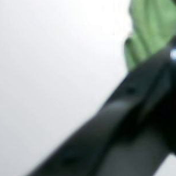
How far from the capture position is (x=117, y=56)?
0.808ft

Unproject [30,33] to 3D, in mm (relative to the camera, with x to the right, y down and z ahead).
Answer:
(-42, -44, 275)

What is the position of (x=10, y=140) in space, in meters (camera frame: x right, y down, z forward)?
(-0.053, 0.038, 0.268)

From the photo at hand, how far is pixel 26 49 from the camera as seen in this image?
275 mm

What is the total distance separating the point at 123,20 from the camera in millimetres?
249

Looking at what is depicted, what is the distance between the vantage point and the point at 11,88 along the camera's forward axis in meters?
0.275

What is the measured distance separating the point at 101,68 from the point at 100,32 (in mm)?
29

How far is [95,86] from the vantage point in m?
0.250

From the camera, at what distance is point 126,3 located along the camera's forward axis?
250mm

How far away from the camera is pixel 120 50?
246mm

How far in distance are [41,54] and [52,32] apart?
0.019 metres

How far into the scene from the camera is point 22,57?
275mm

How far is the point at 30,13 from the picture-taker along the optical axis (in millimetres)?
278

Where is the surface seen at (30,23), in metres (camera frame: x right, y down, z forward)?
(-0.043, -0.052, 0.277)
